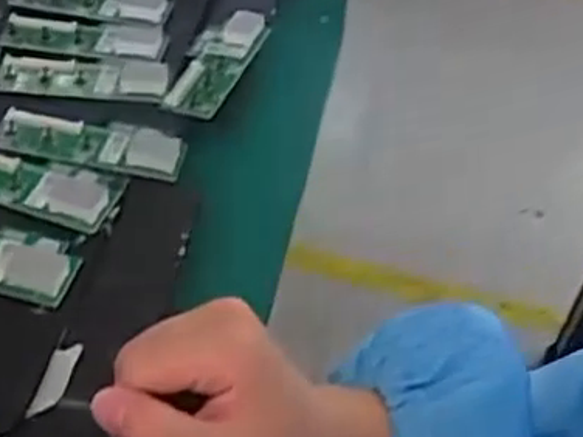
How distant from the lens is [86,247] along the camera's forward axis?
1.491 feet

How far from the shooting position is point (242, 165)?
1.680 feet

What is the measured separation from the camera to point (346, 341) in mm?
1418

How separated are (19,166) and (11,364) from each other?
117 mm

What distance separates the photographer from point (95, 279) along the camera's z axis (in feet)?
1.44

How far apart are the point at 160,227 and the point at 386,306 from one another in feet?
3.47

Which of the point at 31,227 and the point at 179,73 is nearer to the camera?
the point at 31,227

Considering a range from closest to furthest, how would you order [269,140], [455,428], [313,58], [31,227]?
1. [455,428]
2. [31,227]
3. [269,140]
4. [313,58]

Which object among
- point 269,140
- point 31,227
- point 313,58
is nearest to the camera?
point 31,227

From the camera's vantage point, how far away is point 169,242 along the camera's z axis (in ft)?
1.52

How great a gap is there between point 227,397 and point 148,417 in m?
0.03

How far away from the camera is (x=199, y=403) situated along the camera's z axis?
36.5 cm

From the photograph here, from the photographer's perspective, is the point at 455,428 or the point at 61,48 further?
the point at 61,48

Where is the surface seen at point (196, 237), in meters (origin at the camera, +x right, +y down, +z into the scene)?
(-0.048, 0.009, 0.470)

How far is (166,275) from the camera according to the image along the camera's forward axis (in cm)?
45.0

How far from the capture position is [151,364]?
0.36 metres

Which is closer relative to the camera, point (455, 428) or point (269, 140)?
point (455, 428)

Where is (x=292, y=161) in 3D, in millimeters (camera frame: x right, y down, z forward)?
(-1, -30, 511)

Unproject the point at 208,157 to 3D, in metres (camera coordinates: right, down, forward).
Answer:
(-0.045, -0.033, 0.506)

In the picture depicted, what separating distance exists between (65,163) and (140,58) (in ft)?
0.31

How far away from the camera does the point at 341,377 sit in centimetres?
46.1

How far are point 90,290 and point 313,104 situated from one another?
0.639 feet

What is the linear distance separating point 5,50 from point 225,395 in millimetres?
286
